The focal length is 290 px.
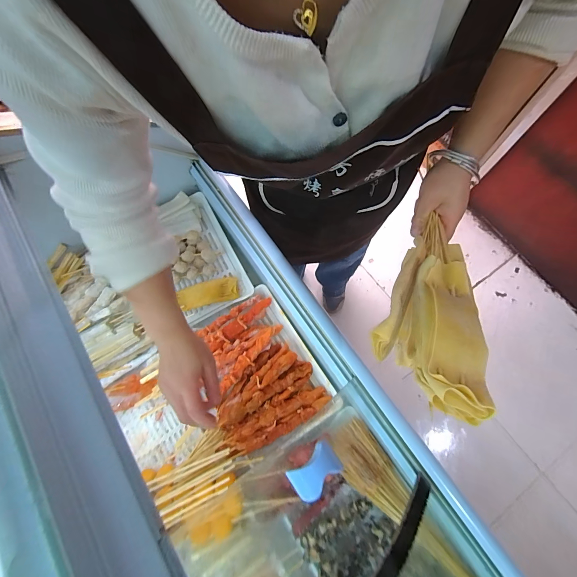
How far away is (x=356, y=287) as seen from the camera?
3.928ft

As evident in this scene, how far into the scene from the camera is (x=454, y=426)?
1.047 m

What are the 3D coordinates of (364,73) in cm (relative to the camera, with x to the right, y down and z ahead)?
(5.2, -14.7, 19.7)

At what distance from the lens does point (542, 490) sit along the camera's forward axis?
3.084ft

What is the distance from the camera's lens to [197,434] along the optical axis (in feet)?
1.780

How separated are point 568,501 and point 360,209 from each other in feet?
3.789

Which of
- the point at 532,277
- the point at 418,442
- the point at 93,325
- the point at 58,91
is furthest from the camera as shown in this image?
the point at 532,277

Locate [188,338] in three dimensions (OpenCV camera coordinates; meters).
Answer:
(-0.128, 0.064, 0.370)

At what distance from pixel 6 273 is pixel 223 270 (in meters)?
0.371

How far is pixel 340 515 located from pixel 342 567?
0.208 ft

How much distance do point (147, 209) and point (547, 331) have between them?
1.456 m

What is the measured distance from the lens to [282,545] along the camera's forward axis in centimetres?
47.7

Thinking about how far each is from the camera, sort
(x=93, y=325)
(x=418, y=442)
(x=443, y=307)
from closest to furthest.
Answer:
(x=443, y=307) < (x=418, y=442) < (x=93, y=325)

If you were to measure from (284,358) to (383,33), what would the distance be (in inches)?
18.84

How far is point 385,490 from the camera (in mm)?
466

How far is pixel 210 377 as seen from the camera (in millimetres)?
365

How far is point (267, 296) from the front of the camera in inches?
24.13

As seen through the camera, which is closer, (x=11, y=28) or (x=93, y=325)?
(x=11, y=28)

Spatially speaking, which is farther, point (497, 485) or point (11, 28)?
point (497, 485)

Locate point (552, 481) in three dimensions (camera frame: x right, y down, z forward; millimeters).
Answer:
(863, 630, 943)

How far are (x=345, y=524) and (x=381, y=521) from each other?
0.058 meters

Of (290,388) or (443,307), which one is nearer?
(443,307)

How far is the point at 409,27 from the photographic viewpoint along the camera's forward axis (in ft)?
0.543
